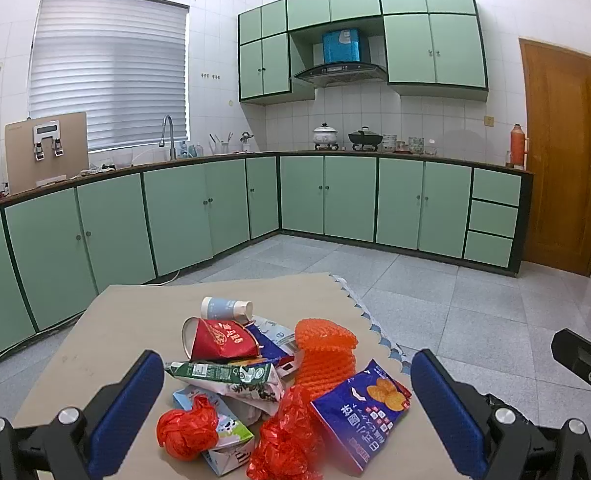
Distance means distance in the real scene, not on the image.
Please determine how far apart the spot at pixel (x=409, y=129) and the spot at pixel (x=248, y=247) are.
about 1.82 m
Report the depth value at the spot at pixel (x=353, y=128).
about 2.79 m
what is distance of the spot at pixel (x=117, y=200) to the camera
about 1.50 m
At what distance from the camera does the spot at pixel (x=526, y=284) appear?
about 1.69 m
